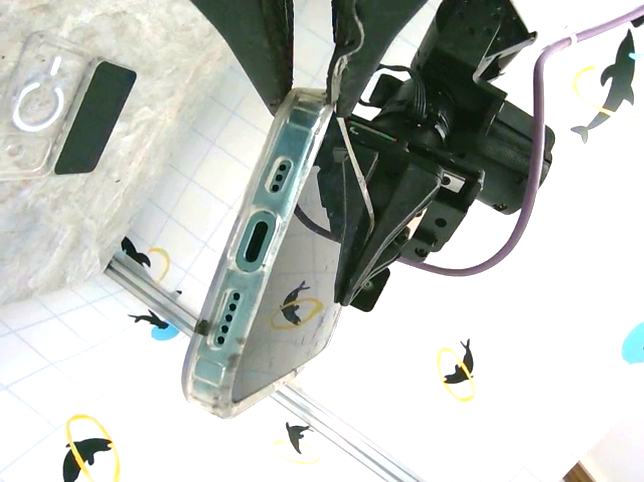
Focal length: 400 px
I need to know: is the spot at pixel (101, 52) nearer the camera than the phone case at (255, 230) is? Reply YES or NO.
NO.
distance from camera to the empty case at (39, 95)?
38.6 cm.
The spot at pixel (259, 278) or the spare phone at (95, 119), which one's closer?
The spot at pixel (259, 278).
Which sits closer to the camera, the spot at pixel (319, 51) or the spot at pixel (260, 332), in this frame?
The spot at pixel (260, 332).
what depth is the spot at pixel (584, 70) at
66.1 cm.
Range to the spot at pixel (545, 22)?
28.3 cm.
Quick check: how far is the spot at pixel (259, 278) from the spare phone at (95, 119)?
47.9 cm.
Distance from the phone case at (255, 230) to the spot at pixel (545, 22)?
31.3 cm.
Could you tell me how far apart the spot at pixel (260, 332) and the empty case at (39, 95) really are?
42.9 cm.
